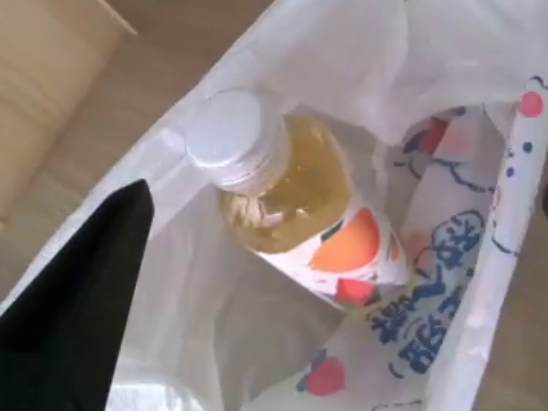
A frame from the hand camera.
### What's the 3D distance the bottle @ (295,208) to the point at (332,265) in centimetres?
4.9

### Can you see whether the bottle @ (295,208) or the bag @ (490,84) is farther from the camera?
bag

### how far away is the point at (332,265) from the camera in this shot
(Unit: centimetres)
24.8

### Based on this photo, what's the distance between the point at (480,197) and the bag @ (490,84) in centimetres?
6.7

